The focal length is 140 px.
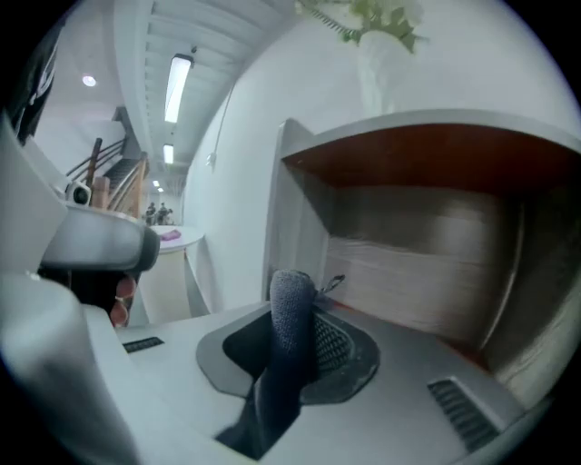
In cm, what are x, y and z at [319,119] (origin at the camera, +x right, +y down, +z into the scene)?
(6.4, -25.9, 25.8)

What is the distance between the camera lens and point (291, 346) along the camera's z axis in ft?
0.244

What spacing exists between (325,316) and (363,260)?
0.504 feet

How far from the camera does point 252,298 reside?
458mm

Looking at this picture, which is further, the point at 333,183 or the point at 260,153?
the point at 260,153

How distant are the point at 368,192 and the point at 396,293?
0.523ft

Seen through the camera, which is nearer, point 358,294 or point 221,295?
point 358,294

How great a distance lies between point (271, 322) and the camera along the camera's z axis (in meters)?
0.086

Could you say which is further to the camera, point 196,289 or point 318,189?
point 196,289

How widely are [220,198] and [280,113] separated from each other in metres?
0.559

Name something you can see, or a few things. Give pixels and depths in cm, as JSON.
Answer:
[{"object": "cloth", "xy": [292, 304], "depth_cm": 8.2}]

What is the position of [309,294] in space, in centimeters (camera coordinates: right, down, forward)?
(1.2, 4.2, 8.7)

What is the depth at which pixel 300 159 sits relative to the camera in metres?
0.139

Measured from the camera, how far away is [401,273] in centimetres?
15.8

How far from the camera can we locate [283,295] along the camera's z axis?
8.4 centimetres

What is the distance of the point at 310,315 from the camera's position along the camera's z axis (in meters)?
0.086

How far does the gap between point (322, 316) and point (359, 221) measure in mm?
171

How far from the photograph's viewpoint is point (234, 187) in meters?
0.578
